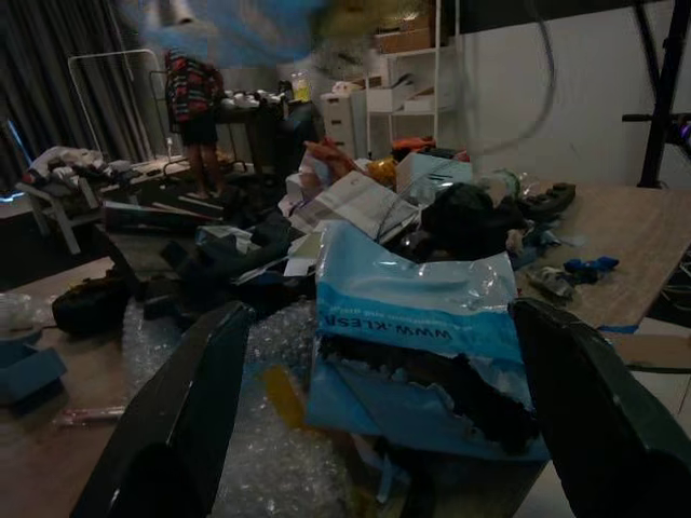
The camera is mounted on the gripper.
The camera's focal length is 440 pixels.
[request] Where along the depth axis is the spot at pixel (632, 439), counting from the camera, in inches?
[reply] 2.6 in
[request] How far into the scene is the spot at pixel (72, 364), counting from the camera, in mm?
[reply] 443 mm
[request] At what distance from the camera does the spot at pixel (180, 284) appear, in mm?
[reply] 360 mm
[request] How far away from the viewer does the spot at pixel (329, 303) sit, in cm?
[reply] 32.3 cm
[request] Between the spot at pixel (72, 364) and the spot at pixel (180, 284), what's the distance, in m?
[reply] 0.187 m
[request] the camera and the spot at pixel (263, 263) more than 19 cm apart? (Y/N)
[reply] Y
